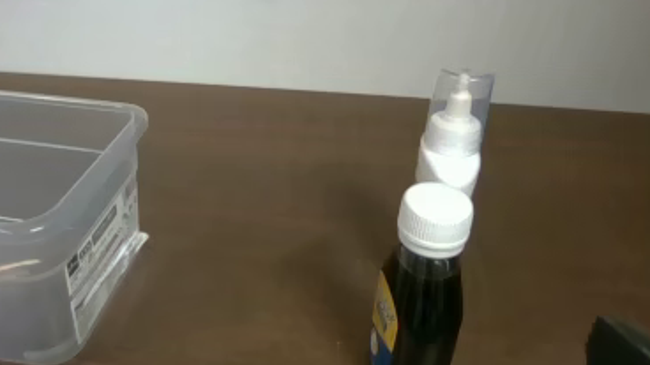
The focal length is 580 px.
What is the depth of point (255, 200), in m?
0.445
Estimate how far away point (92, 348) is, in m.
0.314
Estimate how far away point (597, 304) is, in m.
0.351
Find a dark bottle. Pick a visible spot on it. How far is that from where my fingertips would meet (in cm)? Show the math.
Where the fingertips would meet: at (263, 361), depth ≈ 9.5 cm
Dark bottle: at (417, 309), depth ≈ 25.1 cm
Ahead = object depth − fingertip depth = 25.1 − 9.5 = 15.6 cm
Right of the fingertips ≈ 6.7 cm
Down from the fingertips ≈ 3.5 cm
Straight-line distance = √(ahead² + right² + down²) = √(15.6² + 6.7² + 3.5²) = 17.3 cm
